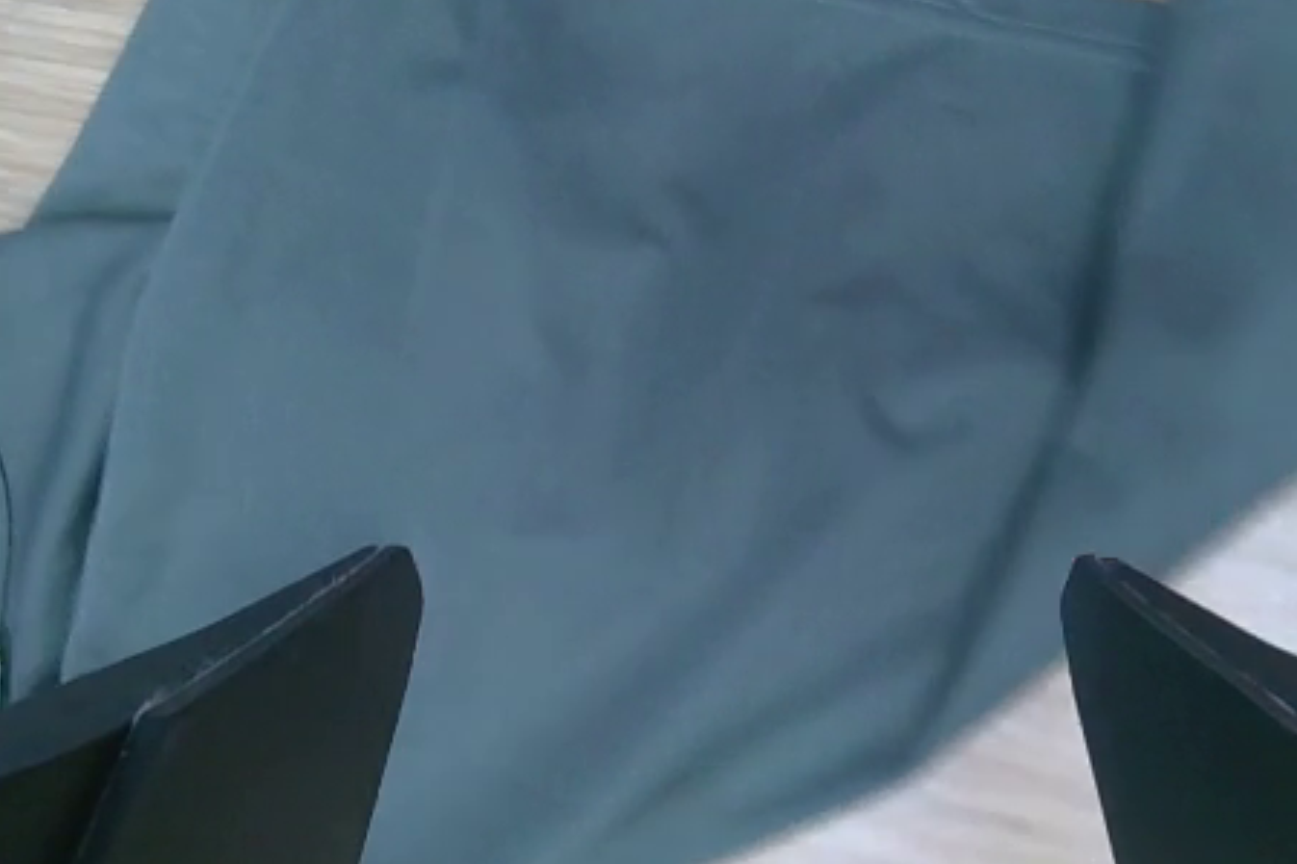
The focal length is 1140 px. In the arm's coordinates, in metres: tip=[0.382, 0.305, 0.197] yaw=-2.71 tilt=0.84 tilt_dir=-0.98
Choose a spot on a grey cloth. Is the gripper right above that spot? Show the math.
Grey cloth: pixel (732, 281)
Where the gripper would land: (849, 477)
Error right in the image: about -0.034 m
Error up in the image: about 0.056 m
Image right, in the arm's axes = (cos(yaw), sin(yaw)) = (cos(-2.71), sin(-2.71)) = (-0.908, -0.418)
Image up, in the arm's axes = (-sin(yaw), cos(yaw)) = (0.418, -0.908)
Move = error right * image right + error up * image up = -0.034 * (-0.908, -0.418) + 0.056 * (0.418, -0.908) = (0.054, -0.037) m
Goal = tip + move = (0.382, 0.305) + (0.054, -0.037) = (0.436, 0.268) m
Distance to move = sqrt(0.054^2 + (-0.037)^2) = 0.065 m
Lined up (within 0.02 m)? 0.065 >= 0.02, so no
